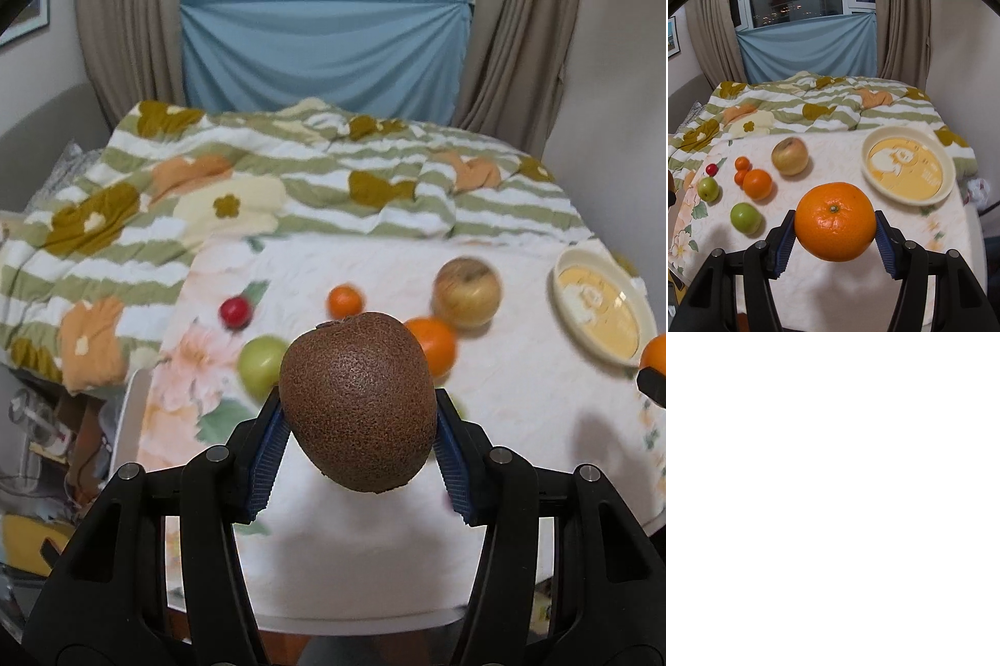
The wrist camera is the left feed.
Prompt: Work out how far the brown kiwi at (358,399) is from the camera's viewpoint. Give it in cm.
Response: 8.8 cm.

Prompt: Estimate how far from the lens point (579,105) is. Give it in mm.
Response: 707 mm.

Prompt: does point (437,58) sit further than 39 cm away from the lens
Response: Yes.

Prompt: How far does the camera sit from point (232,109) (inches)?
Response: 47.3 in.

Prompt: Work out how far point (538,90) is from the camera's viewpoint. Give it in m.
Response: 0.866 m.

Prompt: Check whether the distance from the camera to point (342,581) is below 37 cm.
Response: Yes.

